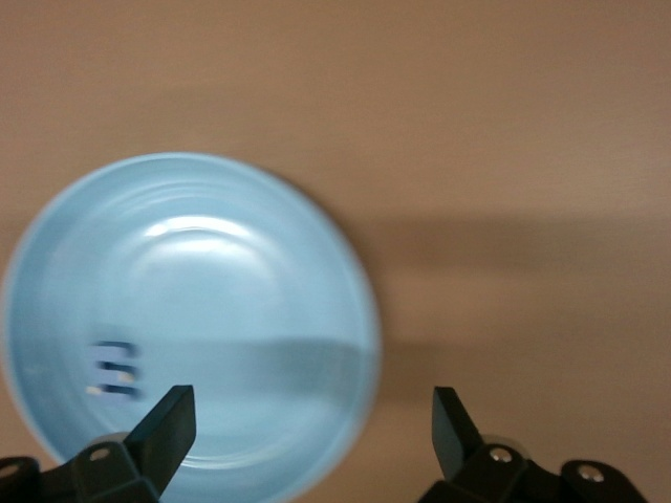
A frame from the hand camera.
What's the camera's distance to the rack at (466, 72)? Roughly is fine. I don't see a rack.
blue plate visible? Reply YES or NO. YES.
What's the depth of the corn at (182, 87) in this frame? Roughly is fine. I don't see the corn anywhere in the frame.
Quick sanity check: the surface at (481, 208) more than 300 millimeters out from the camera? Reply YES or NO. NO.
